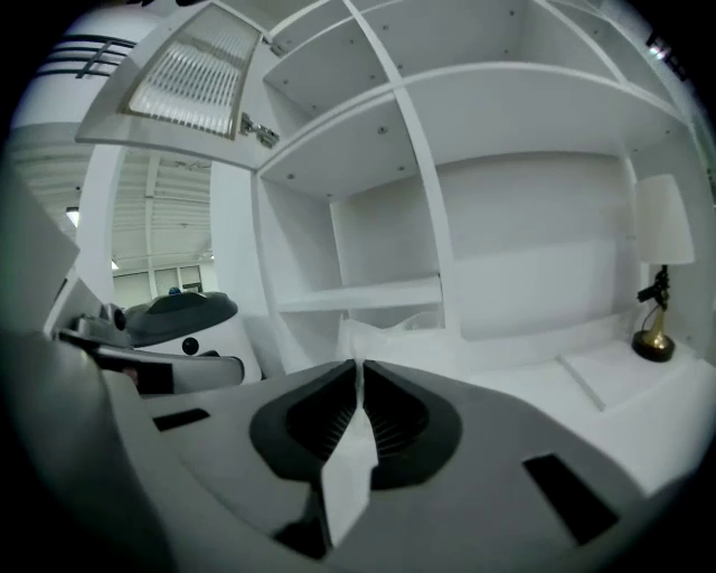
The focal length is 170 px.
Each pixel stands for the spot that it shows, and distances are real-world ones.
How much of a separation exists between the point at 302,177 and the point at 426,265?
34.2 cm

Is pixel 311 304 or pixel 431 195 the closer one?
pixel 431 195

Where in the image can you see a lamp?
(659, 270)

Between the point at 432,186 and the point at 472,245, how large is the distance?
0.28 meters

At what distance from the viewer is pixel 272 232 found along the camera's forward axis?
286 mm

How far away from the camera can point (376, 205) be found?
430 millimetres

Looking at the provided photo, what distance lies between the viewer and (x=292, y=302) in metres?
0.26

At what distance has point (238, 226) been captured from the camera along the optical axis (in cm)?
82.1

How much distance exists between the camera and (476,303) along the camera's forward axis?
36.7cm

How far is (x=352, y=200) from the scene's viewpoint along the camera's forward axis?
0.45 metres

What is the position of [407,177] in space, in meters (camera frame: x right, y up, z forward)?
(0.121, 0.265, 0.378)

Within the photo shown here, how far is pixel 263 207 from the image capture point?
0.887 ft

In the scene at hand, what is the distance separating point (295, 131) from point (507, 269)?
649 millimetres

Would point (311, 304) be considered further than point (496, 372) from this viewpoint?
No

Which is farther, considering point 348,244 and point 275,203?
point 348,244

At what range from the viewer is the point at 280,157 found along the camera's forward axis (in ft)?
0.75

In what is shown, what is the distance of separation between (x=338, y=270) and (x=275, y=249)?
211 millimetres

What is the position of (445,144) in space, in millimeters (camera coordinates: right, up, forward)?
(169, 270, 257)
